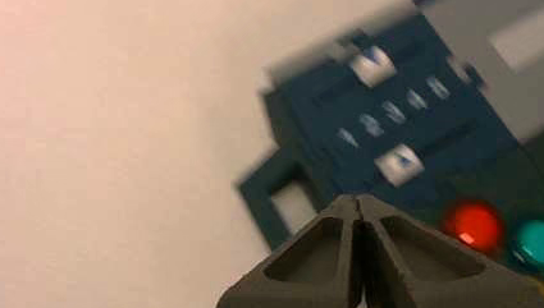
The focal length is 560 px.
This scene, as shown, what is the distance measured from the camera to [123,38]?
431mm

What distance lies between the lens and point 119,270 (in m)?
0.381

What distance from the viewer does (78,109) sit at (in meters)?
0.417

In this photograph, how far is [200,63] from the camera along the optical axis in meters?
0.421

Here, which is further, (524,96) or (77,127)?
(77,127)

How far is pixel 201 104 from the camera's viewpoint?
0.412 meters

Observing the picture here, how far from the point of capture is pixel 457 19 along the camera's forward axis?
1.059 ft

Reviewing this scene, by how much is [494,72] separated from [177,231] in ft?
0.754

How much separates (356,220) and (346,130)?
18.8 centimetres

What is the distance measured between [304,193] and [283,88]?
6.2 cm

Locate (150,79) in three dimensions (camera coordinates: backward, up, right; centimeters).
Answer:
(-42.0, 5.6, -8.9)

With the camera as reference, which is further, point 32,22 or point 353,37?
point 32,22

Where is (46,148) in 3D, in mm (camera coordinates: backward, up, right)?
(-410, 4, -159)

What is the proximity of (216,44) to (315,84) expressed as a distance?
5.23 inches

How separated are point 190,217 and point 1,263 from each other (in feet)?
0.415

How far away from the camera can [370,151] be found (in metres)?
0.304

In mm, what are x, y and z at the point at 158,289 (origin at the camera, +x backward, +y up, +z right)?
(-376, -88, -73)

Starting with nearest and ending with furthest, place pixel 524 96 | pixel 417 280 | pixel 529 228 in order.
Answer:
1. pixel 417 280
2. pixel 529 228
3. pixel 524 96

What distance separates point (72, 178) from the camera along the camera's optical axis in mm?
402

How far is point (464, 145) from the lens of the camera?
300 mm

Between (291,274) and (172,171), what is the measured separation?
1.029ft

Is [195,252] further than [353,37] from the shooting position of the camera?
Yes

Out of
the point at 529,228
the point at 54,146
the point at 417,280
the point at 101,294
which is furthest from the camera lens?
the point at 54,146
